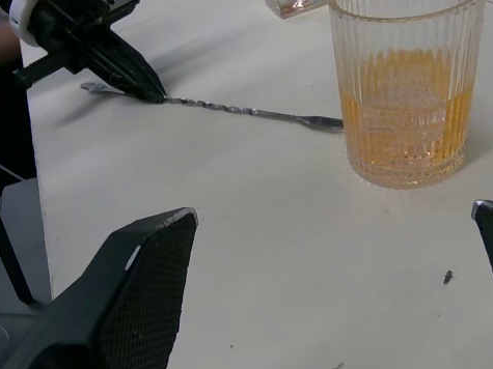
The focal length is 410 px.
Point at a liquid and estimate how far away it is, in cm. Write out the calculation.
Position in the image: (406, 131)
Endpoints: (344, 119), (468, 119)
Span in pixels = 468 - 344 = 124 px
True span ≈ 6.1 cm
Depth = focal length × true span / span in pixels = 410 × 6.1 / 124 = 20.2 cm
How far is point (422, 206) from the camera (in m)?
0.203
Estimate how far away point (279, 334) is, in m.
0.166
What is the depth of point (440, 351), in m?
0.150
